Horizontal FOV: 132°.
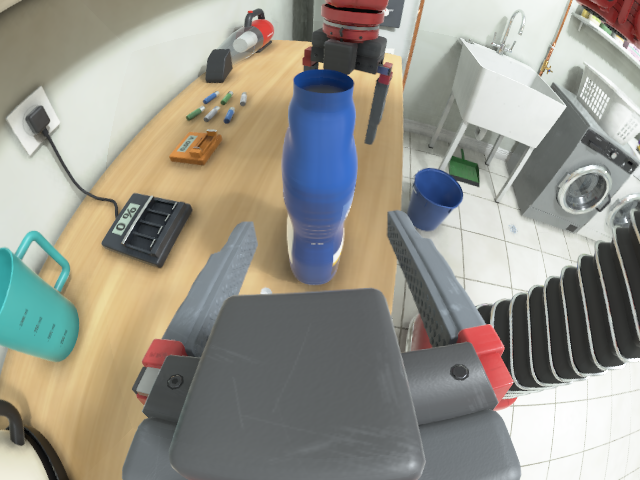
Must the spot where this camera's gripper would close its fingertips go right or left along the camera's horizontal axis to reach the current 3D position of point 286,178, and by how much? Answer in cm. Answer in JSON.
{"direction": "left", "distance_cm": 2.7}

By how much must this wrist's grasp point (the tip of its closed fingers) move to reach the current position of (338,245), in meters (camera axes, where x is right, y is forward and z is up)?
(0.019, 0.124, -0.013)

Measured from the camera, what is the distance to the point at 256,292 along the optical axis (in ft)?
1.112

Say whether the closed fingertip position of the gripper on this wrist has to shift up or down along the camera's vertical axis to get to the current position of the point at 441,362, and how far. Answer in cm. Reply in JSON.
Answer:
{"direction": "down", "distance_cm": 3.6}

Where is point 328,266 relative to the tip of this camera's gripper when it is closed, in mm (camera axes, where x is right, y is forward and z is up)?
(9, 136, -36)

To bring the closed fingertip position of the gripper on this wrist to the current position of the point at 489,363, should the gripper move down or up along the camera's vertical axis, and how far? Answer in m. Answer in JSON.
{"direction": "down", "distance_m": 0.042}

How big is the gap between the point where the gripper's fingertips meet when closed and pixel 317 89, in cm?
12.5

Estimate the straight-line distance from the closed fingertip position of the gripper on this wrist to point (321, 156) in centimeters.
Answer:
5.7

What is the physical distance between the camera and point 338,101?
0.174 meters

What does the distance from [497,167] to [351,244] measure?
84.22 inches

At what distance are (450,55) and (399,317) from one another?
1676 mm

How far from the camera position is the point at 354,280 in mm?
354

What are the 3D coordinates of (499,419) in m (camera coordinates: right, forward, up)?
(0.036, 0.040, -0.036)

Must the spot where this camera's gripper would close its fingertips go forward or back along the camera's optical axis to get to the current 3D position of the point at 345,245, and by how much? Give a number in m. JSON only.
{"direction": "forward", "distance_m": 0.214}

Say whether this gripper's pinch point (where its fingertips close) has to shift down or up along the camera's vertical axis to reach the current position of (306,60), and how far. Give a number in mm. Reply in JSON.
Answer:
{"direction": "up", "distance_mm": 216}

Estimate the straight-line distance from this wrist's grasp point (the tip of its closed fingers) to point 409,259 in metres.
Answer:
0.065

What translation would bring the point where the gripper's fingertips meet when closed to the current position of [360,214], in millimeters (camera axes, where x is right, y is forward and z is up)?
(60, 245, 31)

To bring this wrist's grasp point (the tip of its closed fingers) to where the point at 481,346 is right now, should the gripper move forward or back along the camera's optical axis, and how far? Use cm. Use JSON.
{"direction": "back", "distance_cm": 10.2}

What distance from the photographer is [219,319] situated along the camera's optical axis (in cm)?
4.6

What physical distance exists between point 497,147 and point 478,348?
2.226 m
